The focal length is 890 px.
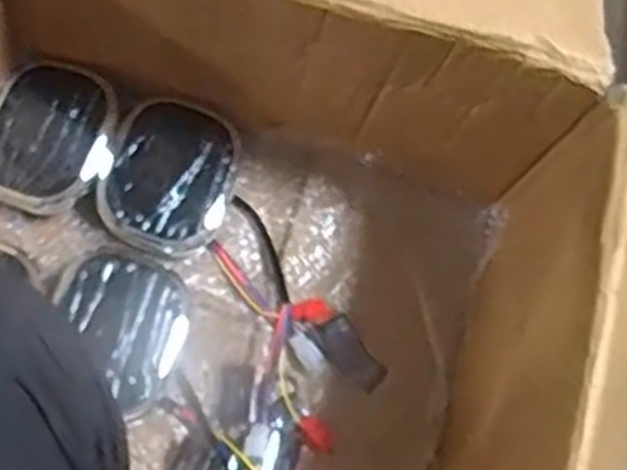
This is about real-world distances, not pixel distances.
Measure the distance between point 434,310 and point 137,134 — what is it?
0.298 meters

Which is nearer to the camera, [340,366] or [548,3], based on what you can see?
[548,3]

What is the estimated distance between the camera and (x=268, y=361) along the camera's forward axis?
74.1cm

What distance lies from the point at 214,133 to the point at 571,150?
284mm

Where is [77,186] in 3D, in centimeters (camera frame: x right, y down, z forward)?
(-19.9, -4.0, 72.8)

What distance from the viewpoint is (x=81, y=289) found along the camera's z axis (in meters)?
0.706

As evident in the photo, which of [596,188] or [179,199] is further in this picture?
[179,199]

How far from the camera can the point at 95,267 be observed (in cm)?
71.4

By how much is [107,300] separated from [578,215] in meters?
0.357

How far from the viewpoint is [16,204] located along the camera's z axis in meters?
0.723

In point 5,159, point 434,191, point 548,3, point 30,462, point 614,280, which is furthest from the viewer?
point 434,191

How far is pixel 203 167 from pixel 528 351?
0.292 meters

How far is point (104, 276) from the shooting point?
28.12 inches

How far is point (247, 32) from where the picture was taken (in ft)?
2.136

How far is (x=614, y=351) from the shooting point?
574mm

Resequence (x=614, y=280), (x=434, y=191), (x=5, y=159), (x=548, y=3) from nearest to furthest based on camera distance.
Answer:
(x=614, y=280) < (x=548, y=3) < (x=5, y=159) < (x=434, y=191)

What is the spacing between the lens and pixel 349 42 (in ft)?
2.086

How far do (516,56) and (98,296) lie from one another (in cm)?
36.3

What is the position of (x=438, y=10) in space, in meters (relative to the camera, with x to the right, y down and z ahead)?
(0.083, -0.150, 0.606)

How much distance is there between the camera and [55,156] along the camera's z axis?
726 millimetres

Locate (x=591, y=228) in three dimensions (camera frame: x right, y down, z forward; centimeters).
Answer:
(17.6, -0.5, 61.1)

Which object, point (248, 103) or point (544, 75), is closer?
point (544, 75)

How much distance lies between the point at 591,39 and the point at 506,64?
6.4 cm
